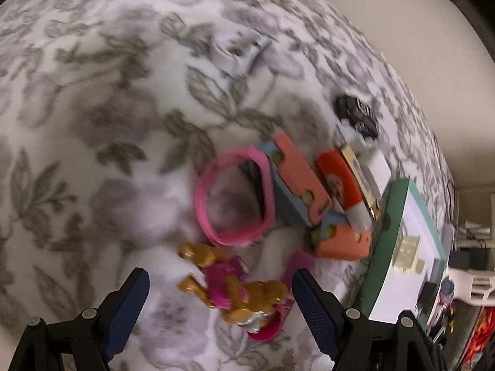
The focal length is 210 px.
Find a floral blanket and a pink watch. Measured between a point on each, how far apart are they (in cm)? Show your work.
Floral blanket: pixel (89, 104), depth ~ 12.2 cm
Pink watch: pixel (228, 159), depth ~ 12.2 cm
Difference across the image ~ 11.6 cm
Depth difference = 12.2 - 12.2 = 0.0 cm
Distance = sqrt(difference across the image**2 + depth difference**2) = sqrt(11.6**2 + 0.0**2) = 11.6 cm
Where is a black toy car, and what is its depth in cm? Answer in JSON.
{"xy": [350, 109], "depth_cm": 16.4}
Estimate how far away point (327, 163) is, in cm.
15.6
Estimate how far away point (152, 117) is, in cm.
13.6
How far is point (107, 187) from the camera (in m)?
0.127
